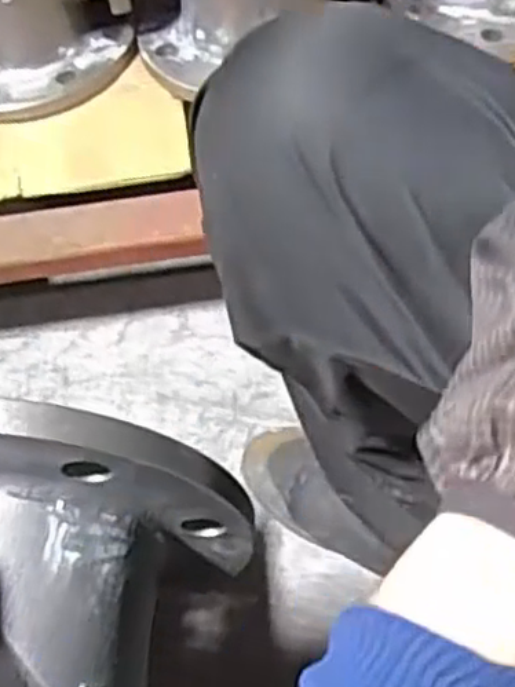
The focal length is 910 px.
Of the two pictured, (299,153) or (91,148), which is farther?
(91,148)

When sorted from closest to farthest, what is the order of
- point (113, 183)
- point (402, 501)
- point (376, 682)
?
point (376, 682) → point (402, 501) → point (113, 183)

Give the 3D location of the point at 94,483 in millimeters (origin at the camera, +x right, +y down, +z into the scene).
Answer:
(-62, 53, 342)

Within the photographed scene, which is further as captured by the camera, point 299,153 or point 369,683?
point 299,153

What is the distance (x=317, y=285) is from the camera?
0.38 m

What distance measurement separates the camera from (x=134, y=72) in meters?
0.81

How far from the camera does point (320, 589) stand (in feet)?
2.29

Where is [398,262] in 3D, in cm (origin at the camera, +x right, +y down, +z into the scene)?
(5.5, -3.2, 35.9)

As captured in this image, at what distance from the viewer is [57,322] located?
0.85 m

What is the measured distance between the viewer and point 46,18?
0.77 metres

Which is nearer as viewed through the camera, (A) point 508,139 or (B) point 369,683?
(B) point 369,683

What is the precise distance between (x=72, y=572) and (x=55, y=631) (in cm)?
2.3

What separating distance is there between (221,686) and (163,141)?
0.44m

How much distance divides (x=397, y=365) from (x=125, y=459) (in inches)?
5.04

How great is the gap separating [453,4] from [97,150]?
338mm

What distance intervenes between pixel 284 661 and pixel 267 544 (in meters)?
0.09

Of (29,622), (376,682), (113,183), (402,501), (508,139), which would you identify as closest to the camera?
(376,682)

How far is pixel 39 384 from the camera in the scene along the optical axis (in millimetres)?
811

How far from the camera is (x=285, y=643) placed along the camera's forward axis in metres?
0.68

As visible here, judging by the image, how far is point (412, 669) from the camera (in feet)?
0.67

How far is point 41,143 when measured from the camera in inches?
30.52

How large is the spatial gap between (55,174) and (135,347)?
171 mm

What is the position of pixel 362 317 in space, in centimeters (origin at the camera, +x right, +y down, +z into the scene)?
(4.3, -1.1, 37.7)
